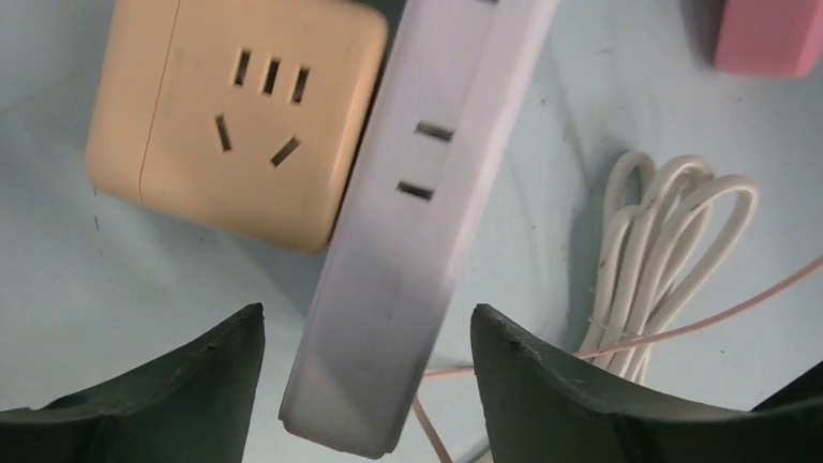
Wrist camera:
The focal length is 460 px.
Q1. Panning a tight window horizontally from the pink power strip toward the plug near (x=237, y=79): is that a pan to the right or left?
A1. Left.

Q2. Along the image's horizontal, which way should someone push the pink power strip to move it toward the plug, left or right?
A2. Left.

